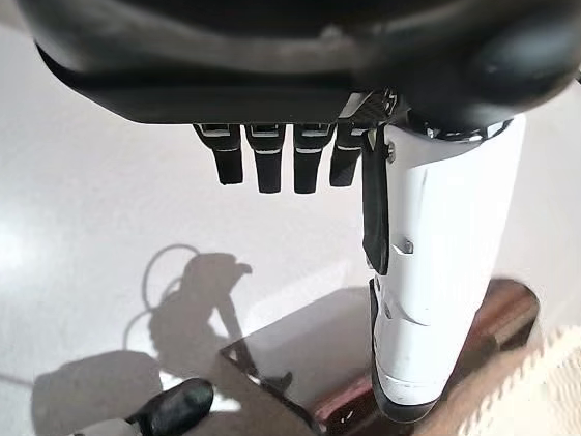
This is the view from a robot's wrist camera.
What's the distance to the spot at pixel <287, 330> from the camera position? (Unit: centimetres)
62.1 centimetres
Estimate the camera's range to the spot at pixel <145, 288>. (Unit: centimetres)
58.6 centimetres
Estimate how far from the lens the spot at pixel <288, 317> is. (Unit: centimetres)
63.0 centimetres
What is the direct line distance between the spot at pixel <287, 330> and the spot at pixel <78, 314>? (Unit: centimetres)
35.0 centimetres
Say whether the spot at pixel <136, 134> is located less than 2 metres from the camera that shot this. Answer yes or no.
Yes
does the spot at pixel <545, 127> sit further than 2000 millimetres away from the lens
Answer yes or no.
No
